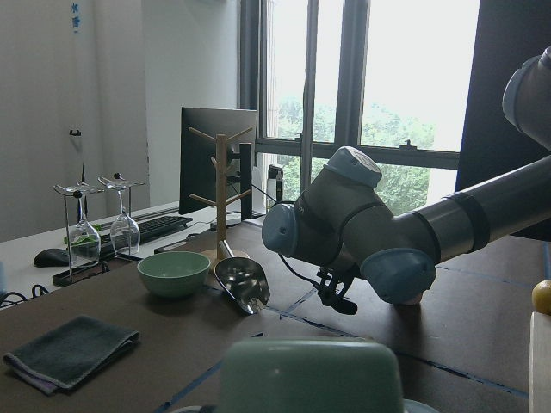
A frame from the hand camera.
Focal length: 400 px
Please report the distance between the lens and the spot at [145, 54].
231.7 centimeters.

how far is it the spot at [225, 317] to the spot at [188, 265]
17.1 centimeters.

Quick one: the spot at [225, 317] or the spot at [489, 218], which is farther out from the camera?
The spot at [225, 317].

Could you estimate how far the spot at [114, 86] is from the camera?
242.7 centimeters.

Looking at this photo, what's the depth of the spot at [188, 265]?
80.9 centimeters.

